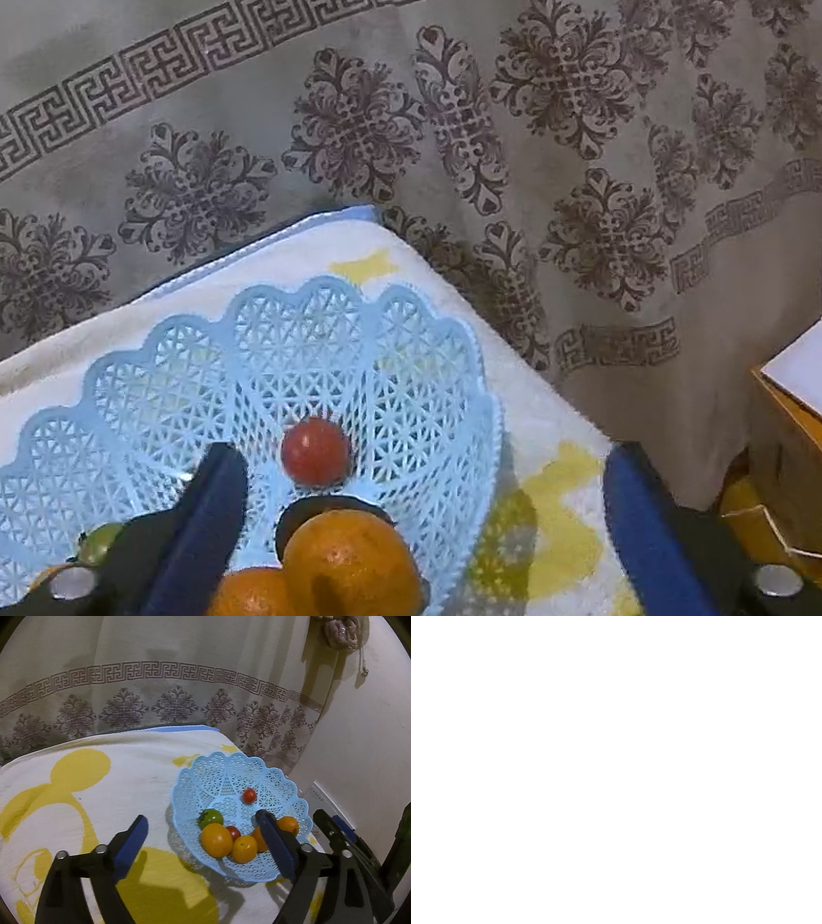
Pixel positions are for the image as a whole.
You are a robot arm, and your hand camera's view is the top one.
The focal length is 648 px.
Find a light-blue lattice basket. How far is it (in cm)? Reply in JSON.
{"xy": [175, 377], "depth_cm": 28.4}
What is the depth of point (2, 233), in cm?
46.2
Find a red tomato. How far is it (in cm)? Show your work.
Pixel: (312, 450)
Opposite edges: (279, 452), (350, 452)
Apparent size = 350 − 279 = 71 px
True size ≈ 2.7 cm
Distance = focal length × true size / apparent size = 648 × 2.7 / 71 = 24.6 cm
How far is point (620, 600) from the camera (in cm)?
16.7
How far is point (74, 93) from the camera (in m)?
0.453
